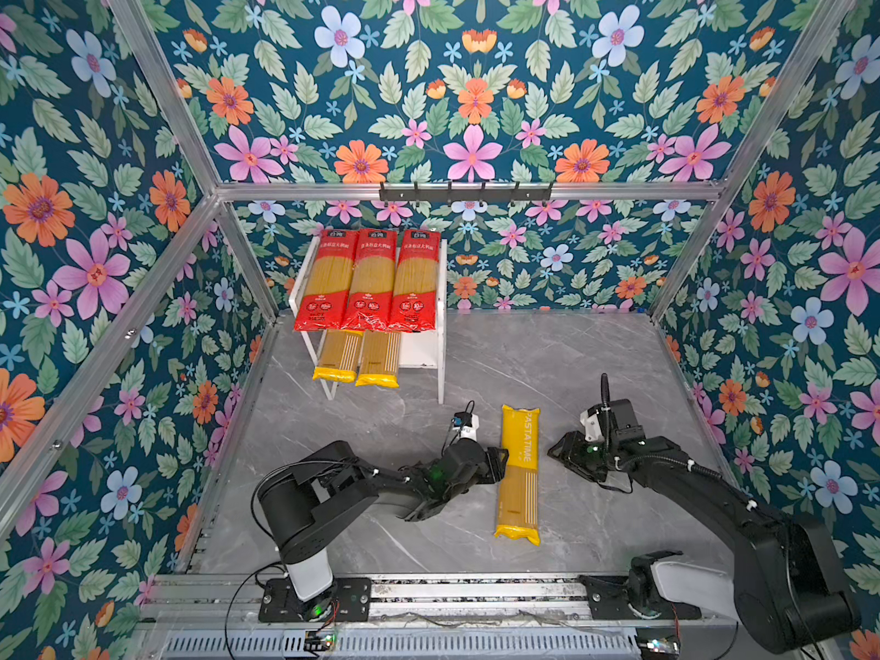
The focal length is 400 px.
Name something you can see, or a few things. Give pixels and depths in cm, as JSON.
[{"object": "aluminium base rail", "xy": [182, 618], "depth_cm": 74.7}]
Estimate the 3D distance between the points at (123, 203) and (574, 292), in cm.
109.4
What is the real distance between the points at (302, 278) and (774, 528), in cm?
81.5
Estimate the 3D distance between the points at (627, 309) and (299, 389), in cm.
100.6
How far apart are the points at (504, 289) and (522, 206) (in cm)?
26.9
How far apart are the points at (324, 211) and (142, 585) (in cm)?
87.1
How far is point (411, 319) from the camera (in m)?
0.739
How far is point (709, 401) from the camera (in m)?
1.045
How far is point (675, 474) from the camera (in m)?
0.570
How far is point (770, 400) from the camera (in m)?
0.857
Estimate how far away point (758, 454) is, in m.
0.888
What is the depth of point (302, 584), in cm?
60.3
